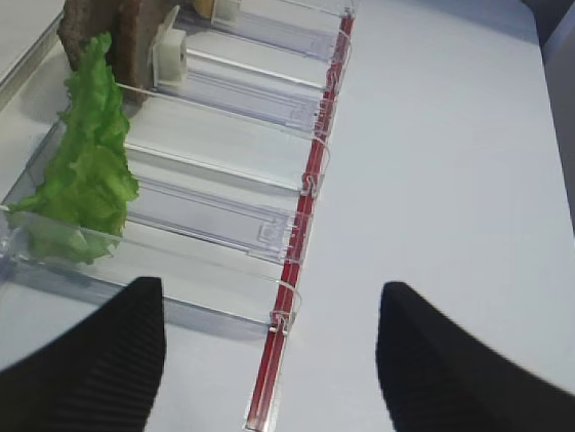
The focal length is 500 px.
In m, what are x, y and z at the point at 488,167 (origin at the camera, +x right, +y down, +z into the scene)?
(0.162, -0.039, 0.408)

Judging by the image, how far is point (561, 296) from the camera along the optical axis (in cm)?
35.0

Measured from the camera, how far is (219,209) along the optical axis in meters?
0.340

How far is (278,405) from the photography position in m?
0.276

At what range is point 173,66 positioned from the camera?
1.230 feet

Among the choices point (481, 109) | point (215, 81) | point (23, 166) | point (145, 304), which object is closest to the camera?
point (145, 304)

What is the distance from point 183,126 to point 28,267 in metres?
0.147

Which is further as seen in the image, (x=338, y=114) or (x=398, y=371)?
(x=338, y=114)

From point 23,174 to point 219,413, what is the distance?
0.657 feet

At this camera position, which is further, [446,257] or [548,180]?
[548,180]

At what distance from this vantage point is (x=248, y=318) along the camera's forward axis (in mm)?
301

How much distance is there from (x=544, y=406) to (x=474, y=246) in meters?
0.308

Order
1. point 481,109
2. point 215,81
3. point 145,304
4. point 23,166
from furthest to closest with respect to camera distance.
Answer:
point 481,109, point 215,81, point 23,166, point 145,304

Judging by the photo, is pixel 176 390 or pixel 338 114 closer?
pixel 176 390

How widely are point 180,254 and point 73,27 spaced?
155 mm

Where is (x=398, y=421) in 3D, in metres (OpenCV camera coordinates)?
(0.023, 0.043, 0.108)

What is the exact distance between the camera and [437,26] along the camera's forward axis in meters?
0.509

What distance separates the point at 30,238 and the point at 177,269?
0.086 meters

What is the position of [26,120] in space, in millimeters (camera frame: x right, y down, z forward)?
(-187, -68, 356)

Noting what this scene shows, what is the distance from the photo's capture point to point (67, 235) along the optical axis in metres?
0.264

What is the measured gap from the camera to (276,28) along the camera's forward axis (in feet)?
1.520

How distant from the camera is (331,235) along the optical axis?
34.5cm

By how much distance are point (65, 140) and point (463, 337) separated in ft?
0.768
